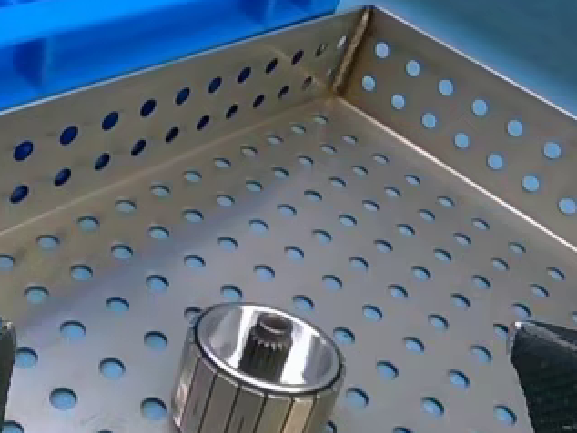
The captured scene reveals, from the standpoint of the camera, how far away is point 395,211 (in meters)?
0.260

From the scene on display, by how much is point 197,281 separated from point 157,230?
24 mm

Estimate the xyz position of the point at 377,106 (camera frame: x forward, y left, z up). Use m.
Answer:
(0.304, -0.035, 0.044)

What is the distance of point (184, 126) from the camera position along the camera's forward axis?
0.233m

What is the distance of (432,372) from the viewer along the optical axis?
0.667 ft

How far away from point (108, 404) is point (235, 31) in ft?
0.426

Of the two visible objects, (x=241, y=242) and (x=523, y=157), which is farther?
(x=523, y=157)

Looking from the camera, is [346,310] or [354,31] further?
[354,31]

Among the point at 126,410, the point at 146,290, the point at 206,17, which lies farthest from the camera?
the point at 206,17

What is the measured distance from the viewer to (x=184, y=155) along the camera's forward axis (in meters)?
0.242

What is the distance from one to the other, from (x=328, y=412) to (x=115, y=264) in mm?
75

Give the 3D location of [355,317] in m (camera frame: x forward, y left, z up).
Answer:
(0.211, -0.019, -0.029)

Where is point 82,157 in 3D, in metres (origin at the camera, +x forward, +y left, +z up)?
(0.198, 0.058, 0.017)

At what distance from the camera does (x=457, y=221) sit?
10.57 inches

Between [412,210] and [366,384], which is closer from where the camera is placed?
[366,384]

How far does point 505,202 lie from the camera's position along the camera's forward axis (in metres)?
0.287

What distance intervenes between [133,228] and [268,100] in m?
0.086

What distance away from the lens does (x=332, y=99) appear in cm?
30.9

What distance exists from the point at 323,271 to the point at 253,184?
44mm

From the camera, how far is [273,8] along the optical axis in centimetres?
25.2

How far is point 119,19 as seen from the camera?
183mm

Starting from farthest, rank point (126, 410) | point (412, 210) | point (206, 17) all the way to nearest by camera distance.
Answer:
point (412, 210), point (206, 17), point (126, 410)

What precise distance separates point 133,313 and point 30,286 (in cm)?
2.8
